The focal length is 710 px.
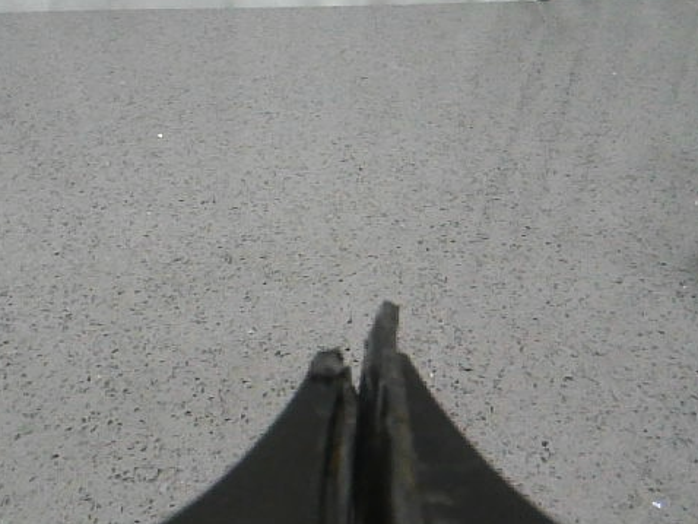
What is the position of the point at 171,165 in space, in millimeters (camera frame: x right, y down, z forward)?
(-121, -66, 493)

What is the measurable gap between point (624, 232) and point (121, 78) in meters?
0.422

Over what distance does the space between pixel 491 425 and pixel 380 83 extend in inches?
14.27

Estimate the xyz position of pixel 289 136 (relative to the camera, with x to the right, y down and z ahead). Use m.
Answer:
(-0.043, -0.092, 0.525)

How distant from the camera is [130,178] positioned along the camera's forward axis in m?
0.479

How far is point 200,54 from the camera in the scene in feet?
2.122

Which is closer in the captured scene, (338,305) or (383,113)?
(338,305)

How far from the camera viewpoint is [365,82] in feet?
1.972

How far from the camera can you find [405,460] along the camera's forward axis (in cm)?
8.4

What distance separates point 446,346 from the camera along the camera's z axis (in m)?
0.352

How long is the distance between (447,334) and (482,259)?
6.8 centimetres

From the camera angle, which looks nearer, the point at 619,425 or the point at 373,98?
the point at 619,425

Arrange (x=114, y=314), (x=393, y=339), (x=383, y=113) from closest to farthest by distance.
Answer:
1. (x=393, y=339)
2. (x=114, y=314)
3. (x=383, y=113)

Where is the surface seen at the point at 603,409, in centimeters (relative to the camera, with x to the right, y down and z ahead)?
(11.4, 6.6, 32.0)

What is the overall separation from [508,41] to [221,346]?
460 mm

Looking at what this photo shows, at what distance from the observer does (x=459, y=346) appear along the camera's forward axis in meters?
0.352

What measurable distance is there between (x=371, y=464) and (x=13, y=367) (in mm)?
295

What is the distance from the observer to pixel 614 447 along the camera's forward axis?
0.996 ft

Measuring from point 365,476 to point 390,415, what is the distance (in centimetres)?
1.2

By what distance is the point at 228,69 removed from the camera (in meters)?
0.623

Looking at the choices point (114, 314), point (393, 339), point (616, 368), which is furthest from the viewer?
point (114, 314)

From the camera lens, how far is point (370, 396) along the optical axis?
0.365ft

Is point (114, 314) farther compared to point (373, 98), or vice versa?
point (373, 98)
